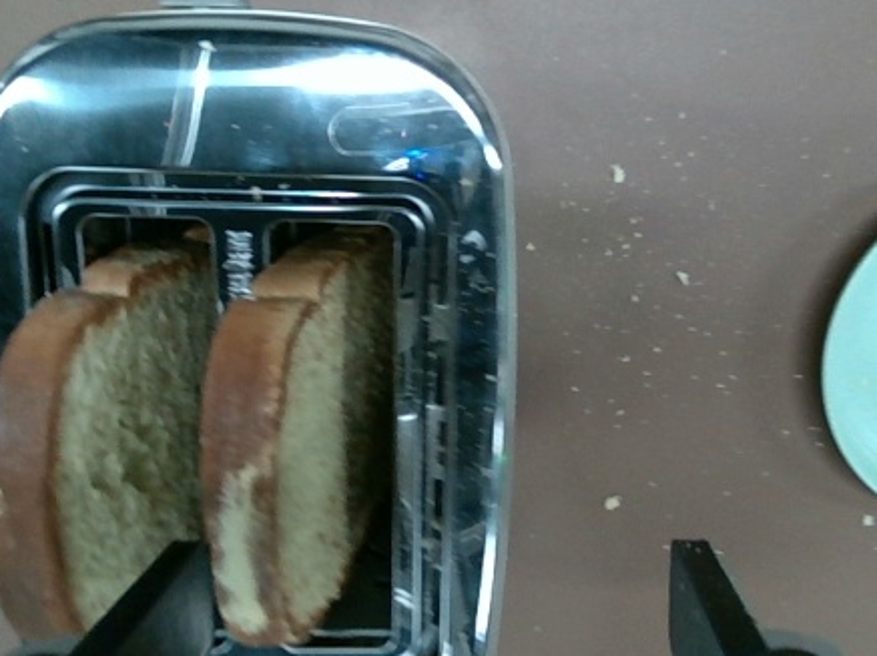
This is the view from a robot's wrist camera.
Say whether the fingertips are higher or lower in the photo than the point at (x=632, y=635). Higher.
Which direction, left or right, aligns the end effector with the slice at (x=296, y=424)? Left.
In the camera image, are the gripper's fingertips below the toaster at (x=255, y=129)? Yes.
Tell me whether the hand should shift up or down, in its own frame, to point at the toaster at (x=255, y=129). Up.
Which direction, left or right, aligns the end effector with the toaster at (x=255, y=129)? Left.
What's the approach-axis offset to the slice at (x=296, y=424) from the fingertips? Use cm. 3.1 cm.
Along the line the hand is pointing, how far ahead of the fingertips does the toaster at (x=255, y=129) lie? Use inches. 2.1 in.
